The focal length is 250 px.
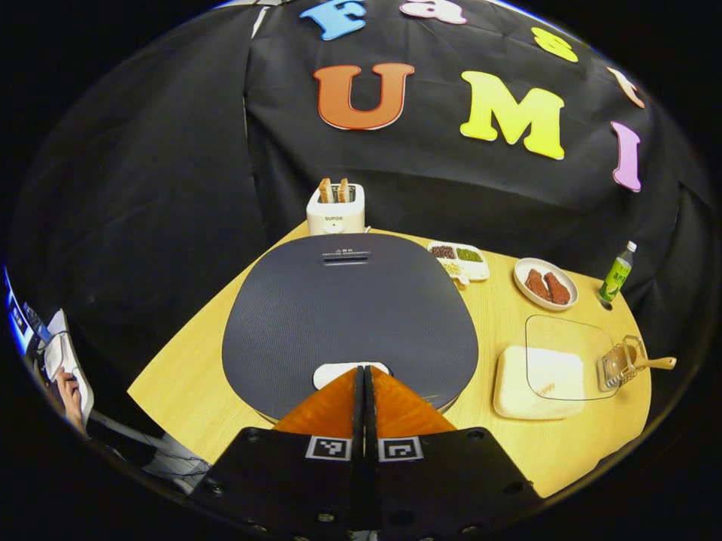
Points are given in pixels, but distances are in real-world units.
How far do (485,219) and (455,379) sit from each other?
0.643m

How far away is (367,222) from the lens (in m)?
0.778

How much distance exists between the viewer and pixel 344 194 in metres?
0.535

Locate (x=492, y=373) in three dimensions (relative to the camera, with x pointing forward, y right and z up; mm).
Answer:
(296, 200, -179)

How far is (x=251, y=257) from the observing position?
899 millimetres

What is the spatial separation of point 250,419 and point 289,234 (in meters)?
0.575

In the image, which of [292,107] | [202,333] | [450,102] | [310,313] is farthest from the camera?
[292,107]

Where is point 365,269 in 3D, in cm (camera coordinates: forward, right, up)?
(25.0, 0.4, 0.1)

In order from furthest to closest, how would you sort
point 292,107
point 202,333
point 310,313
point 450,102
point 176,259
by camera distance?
1. point 176,259
2. point 292,107
3. point 450,102
4. point 202,333
5. point 310,313

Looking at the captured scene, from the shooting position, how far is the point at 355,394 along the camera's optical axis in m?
0.107

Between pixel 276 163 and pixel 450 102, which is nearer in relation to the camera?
pixel 450 102

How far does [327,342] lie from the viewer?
0.596 feet

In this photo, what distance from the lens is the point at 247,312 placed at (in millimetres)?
201

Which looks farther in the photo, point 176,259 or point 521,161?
point 176,259

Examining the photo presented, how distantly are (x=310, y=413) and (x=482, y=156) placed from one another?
0.730m

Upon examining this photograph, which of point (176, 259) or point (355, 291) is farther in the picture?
point (176, 259)

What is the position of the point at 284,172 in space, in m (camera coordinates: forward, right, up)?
(0.755, -0.273, 0.393)

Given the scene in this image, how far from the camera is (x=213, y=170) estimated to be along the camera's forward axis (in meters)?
0.623

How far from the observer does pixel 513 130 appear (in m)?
0.458

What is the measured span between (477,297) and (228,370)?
0.462 metres

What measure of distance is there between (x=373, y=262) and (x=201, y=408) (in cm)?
34.2

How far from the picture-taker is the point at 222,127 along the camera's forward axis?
0.557 m

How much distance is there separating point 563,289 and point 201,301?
1192 mm
